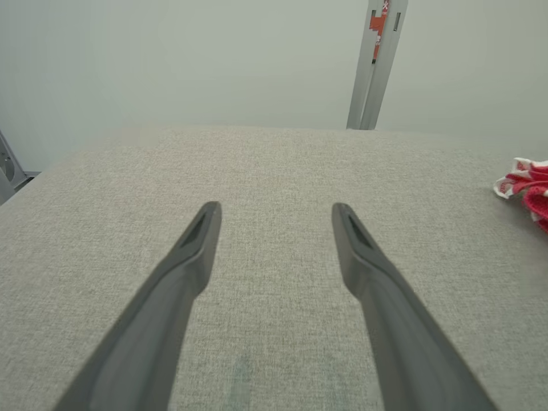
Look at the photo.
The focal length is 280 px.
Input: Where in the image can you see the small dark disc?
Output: I can't see the small dark disc here.
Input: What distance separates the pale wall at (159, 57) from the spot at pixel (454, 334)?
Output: The straight-line distance between the pale wall at (159, 57) and the spot at pixel (454, 334) is 725 millimeters.
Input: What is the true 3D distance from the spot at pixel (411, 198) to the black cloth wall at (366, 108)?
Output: I can't find the black cloth wall in this picture.
